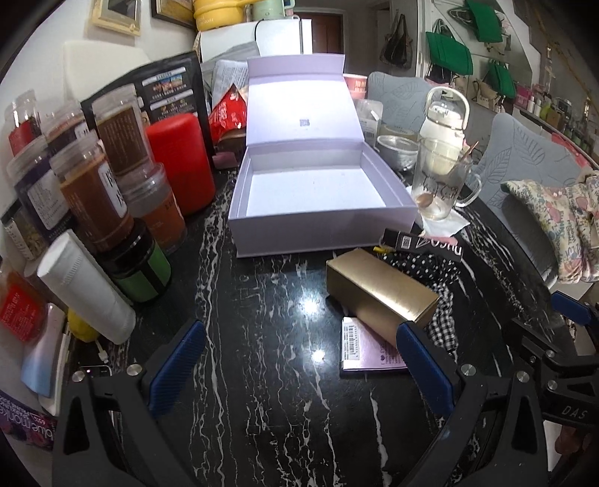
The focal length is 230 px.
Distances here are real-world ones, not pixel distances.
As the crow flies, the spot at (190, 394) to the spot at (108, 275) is 15.0 cm.
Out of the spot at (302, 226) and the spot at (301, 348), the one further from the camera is the spot at (302, 226).
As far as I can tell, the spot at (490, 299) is 20.9 cm from the camera.
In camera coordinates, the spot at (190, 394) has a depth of 16.2 cm.
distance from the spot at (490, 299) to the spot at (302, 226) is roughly 25.5 cm
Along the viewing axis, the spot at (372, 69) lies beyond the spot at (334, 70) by 174.3 cm.
